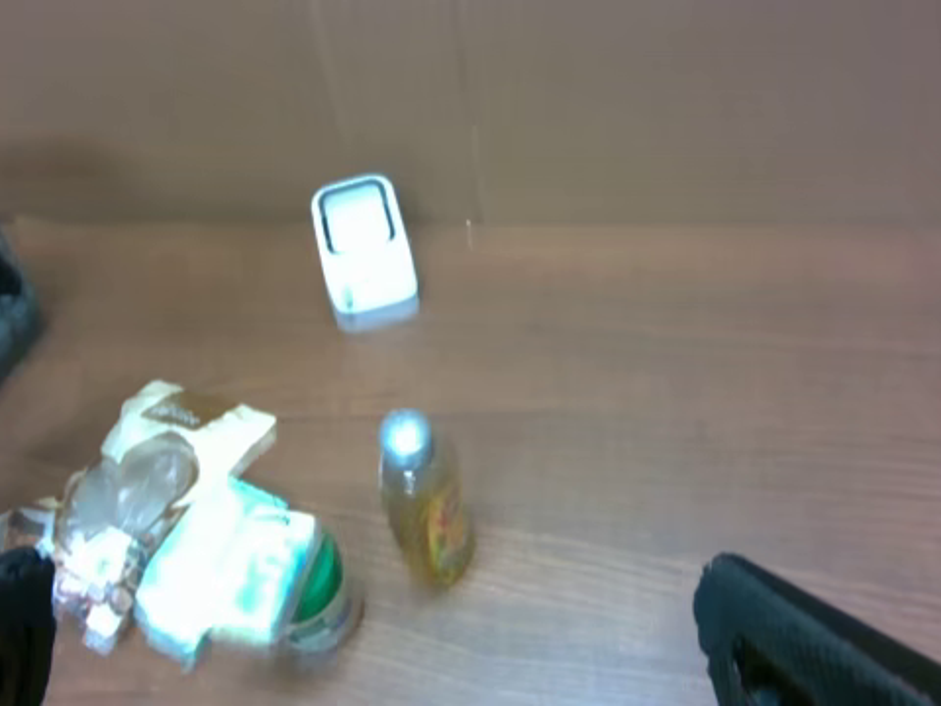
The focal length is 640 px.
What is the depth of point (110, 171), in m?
0.847
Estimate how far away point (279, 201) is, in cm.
80.1
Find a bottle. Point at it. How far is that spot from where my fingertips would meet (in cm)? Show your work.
Where the fingertips would meet: at (392, 583), depth ≈ 9.5 cm
Bottle: at (420, 479), depth ≈ 37.6 cm
Forward = object depth - fingertip depth = 37.6 - 9.5 = 28.1 cm
Right of the fingertips ≈ 1.6 cm
Down from the fingertips ≈ 4.2 cm
Straight-line distance = √(forward² + right² + down²) = √(28.1² + 1.6² + 4.2²) = 28.5 cm
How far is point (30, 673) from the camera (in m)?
0.089
